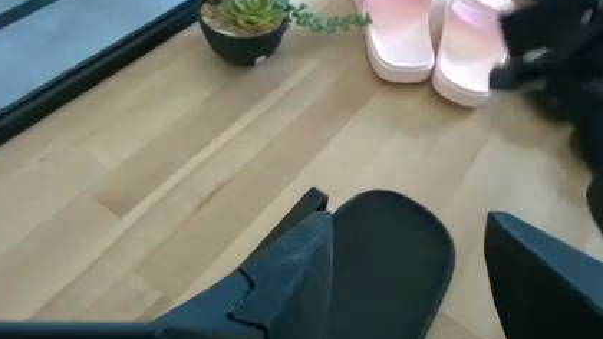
**Question:** distance from fingertips to the black slide @ (394, 240)? Report lengths in mm. Return JSON.
**Answer:** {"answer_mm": 162}

